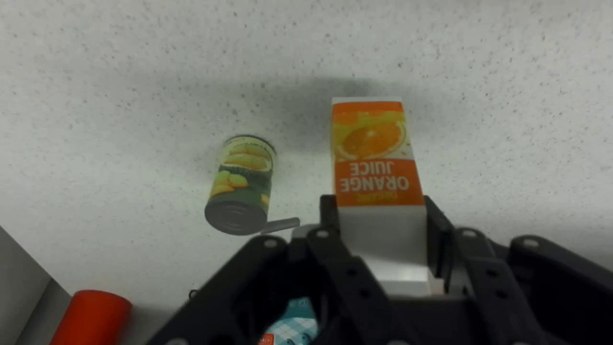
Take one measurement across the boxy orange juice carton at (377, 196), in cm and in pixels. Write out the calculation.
Physical span ≈ 3.7 cm
Endpoints: (337, 202), (421, 190)
Apparent span = √((421 − 337)² + (202 − 190)²) = 85 px
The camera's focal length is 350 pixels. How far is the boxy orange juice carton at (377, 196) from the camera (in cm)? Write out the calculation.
Depth = focal length × physical span ÷ apparent span = 350 × 3.7 ÷ 85 = 15.2 cm
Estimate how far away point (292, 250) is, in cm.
12.5
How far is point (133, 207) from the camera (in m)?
0.34
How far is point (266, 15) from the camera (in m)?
0.20
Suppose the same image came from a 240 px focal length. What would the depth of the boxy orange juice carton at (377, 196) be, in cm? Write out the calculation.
Depth = focal length × physical span ÷ apparent span = 240 × 3.7 ÷ 85 = 10.4 cm
